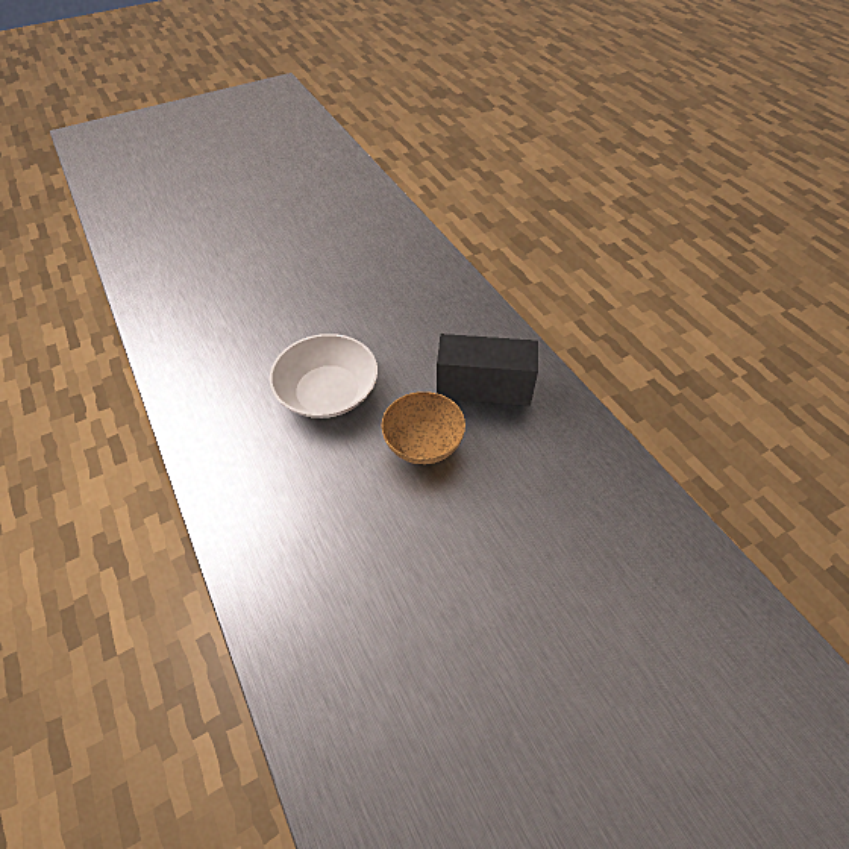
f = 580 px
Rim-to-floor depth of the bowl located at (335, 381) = 3.4 centimetres
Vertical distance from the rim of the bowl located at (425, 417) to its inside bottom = 3.6 centimetres
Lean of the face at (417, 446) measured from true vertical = 90 deg
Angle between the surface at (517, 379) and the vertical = 0 deg
